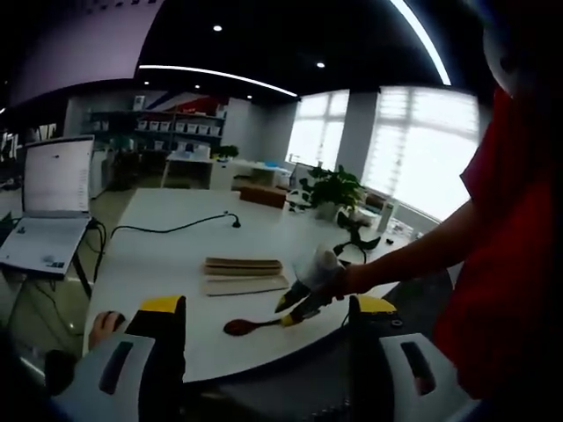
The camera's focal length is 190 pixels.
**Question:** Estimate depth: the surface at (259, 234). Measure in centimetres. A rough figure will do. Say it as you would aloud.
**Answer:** eighty-one centimetres

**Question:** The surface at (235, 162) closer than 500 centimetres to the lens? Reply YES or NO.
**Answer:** YES

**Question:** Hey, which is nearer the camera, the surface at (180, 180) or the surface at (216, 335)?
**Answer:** the surface at (216, 335)

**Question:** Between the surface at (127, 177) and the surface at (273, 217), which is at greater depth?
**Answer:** the surface at (127, 177)

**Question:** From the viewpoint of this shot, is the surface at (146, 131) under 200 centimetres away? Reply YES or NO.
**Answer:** NO

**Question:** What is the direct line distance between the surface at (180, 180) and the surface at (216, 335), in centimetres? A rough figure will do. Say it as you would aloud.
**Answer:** four hundred fifty-seven centimetres

